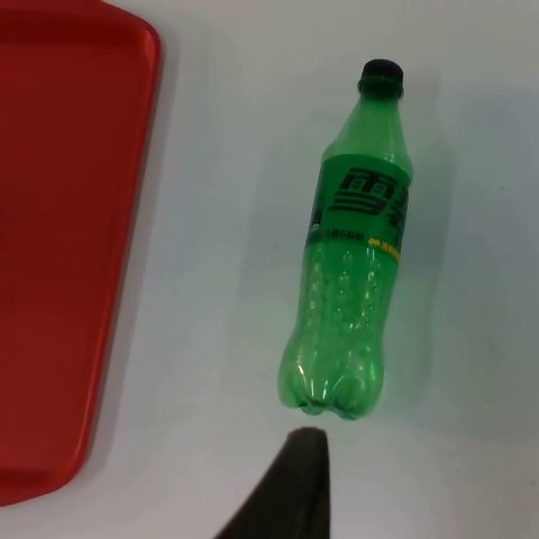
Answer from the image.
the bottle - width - 6 cm
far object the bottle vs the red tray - the red tray
